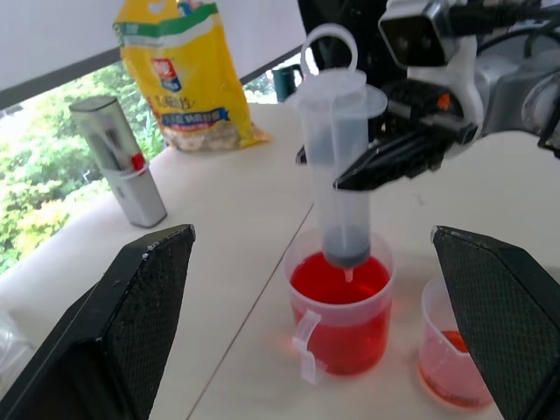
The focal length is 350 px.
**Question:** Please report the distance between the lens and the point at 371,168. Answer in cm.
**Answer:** ~19.9 cm.

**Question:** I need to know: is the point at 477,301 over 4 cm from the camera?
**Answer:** Yes.

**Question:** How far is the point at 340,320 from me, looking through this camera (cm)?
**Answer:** ~24.6 cm.

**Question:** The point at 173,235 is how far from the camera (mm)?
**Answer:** ~87 mm.

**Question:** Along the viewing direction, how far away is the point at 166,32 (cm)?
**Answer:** ~52.5 cm.

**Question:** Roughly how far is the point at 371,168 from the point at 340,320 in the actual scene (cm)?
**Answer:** ~11.4 cm.

